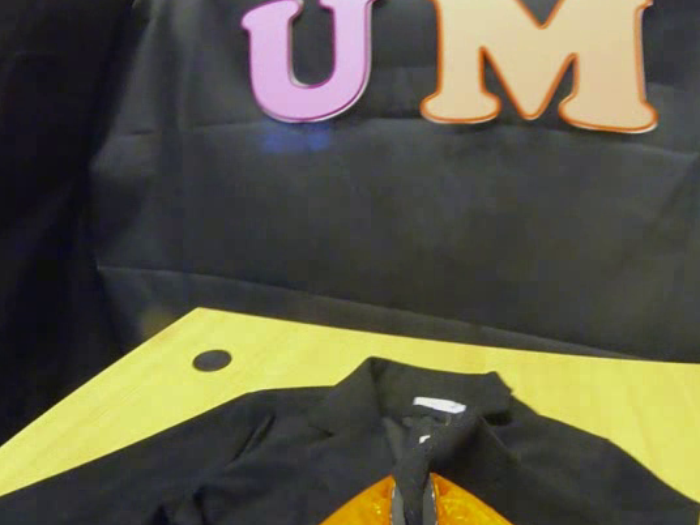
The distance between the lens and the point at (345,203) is 0.752 meters.
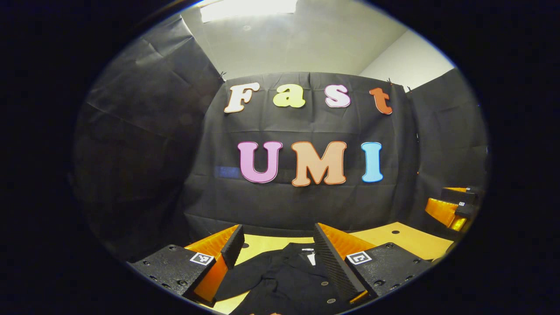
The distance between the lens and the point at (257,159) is 0.846 meters.
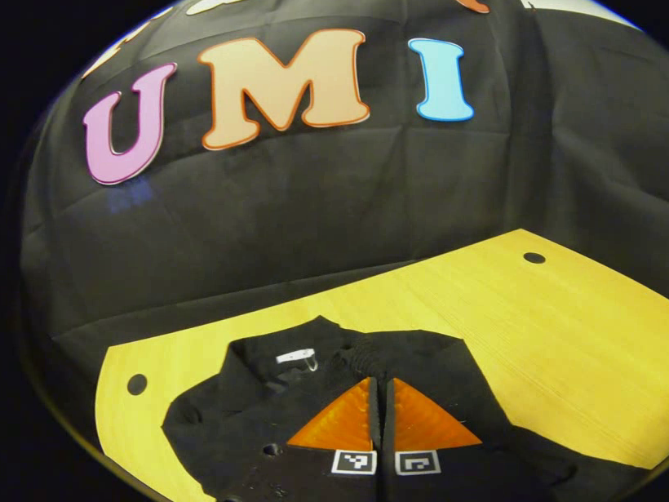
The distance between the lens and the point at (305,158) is 0.479 meters.
